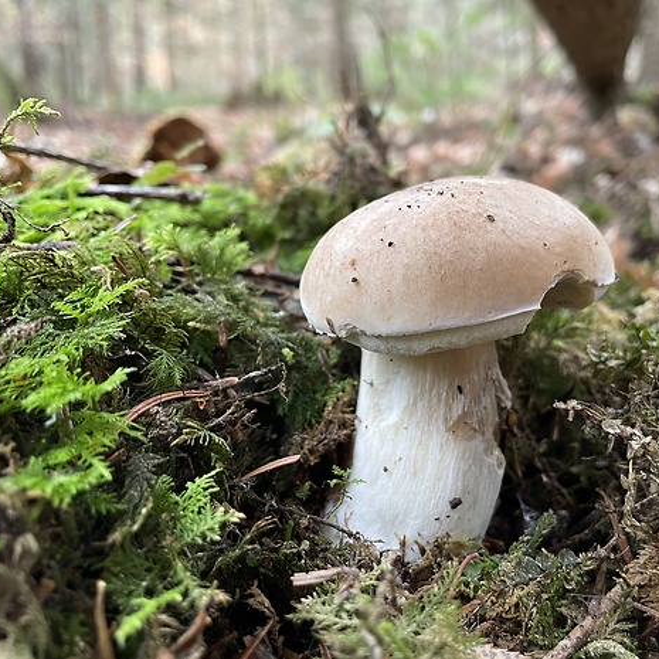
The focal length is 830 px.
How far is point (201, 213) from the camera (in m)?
0.27
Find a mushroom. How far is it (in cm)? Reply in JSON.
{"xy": [440, 339], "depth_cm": 17.6}
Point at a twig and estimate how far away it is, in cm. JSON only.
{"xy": [193, 393], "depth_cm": 18.1}
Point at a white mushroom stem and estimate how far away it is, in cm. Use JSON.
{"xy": [424, 447], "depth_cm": 20.1}
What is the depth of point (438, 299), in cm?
16.9
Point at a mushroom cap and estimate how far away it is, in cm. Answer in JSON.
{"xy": [451, 265], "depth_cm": 17.0}
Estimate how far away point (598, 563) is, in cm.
17.9
